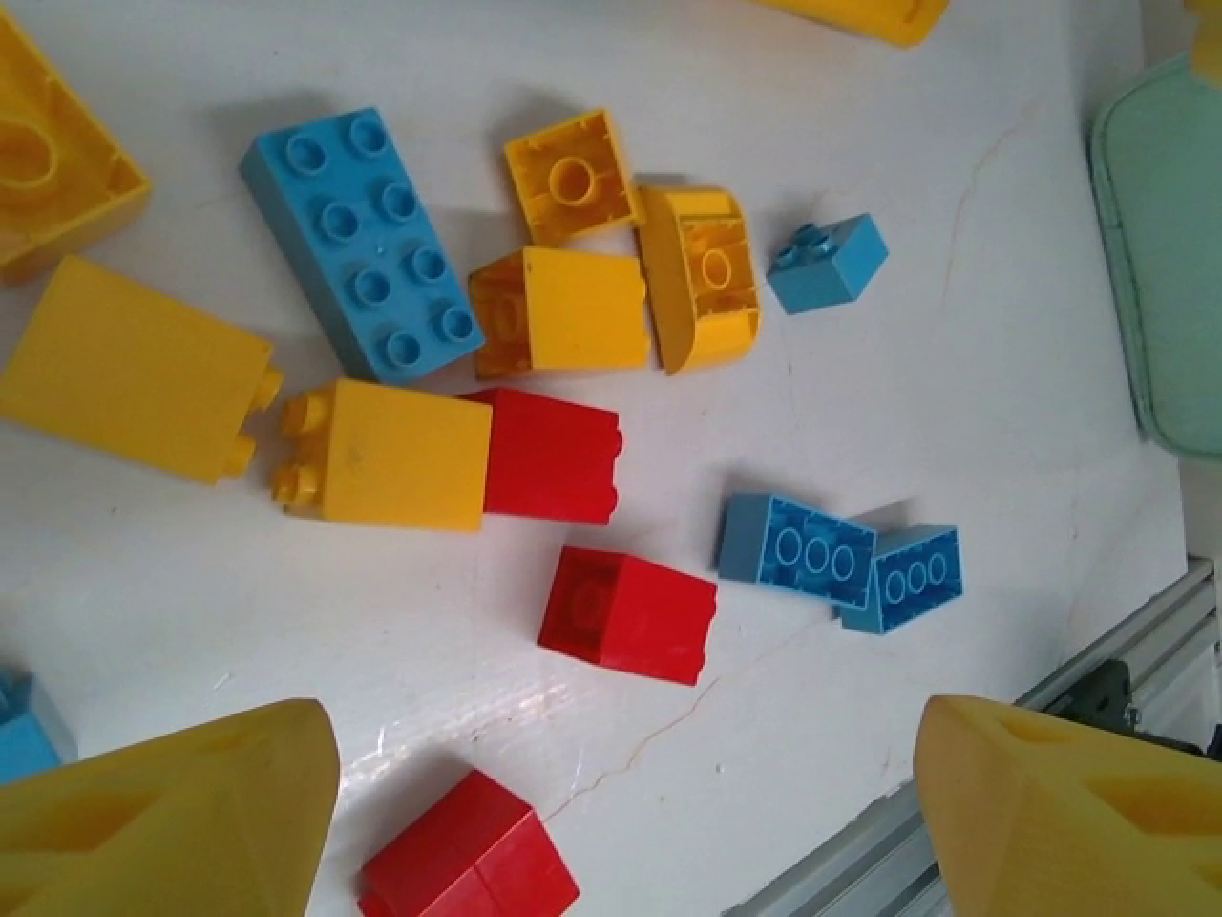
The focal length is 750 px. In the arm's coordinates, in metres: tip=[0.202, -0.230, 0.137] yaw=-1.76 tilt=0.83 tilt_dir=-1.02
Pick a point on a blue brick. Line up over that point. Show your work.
Blue brick: at (329, 182)
Where the gripper would land: (321, 624)
Gap right in the image ≈ -0.007 m
Gap up in the image ≈ 0.106 m
Image right, in the arm's axes = (cos(yaw), sin(yaw)) = (cos(-1.76), sin(-1.76)) = (-0.188, -0.982)
Image up, in the arm's axes = (-sin(yaw), cos(yaw)) = (0.982, -0.188)
Move = gap right × image right + gap up × image up = -0.007 × (-0.188, -0.982) + 0.106 × (0.982, -0.188) = (0.105, -0.013) m
Goal = tip + move = (0.202, -0.230) + (0.105, -0.013) = (0.307, -0.243) m
Length of the move = √(0.105² + (-0.013)²) = 0.106 m
Lined up already (within 0.02 m)? 0.106 ≥ 0.02, so no
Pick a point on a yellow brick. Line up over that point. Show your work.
Yellow brick: at (121, 371)
Where the gripper would land: (321, 624)
Gap right in the image ≈ -0.047 m
Gap up in the image ≈ 0.055 m
Image right, in the arm's axes = (cos(yaw), sin(yaw)) = (cos(-1.76), sin(-1.76)) = (-0.188, -0.982)
Image up, in the arm's axes = (-sin(yaw), cos(yaw)) = (0.982, -0.188)
Move = gap right × image right + gap up × image up = -0.047 × (-0.188, -0.982) + 0.055 × (0.982, -0.188) = (0.063, 0.036) m
Goal = tip + move = (0.202, -0.230) + (0.063, 0.036) = (0.265, -0.194) m
Length of the move = √(0.063² + 0.036²) = 0.073 m
Lined up already (within 0.02 m)? 0.073 ≥ 0.02, so no
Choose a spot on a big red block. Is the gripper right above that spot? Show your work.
Big red block: at (625, 612)
Where the gripper would land: (321, 624)
Gap right in the image ≈ 0.072 m
Gap up in the image ≈ 0.000 m
Image right, in the arm's axes = (cos(yaw), sin(yaw)) = (cos(-1.76), sin(-1.76)) = (-0.188, -0.982)
Image up, in the arm's axes = (-sin(yaw), cos(yaw)) = (0.982, -0.188)
Move = gap right × image right + gap up × image up = 0.072 × (-0.188, -0.982) + 0.000 × (0.982, -0.188) = (-0.014, -0.071) m
Goal = tip + move = (0.202, -0.230) + (-0.014, -0.071) = (0.188, -0.301) m
Length of the move = √((-0.014)² + (-0.071)²) = 0.072 m
Lined up (within 0.02 m)? 0.072 ≥ 0.02, so no
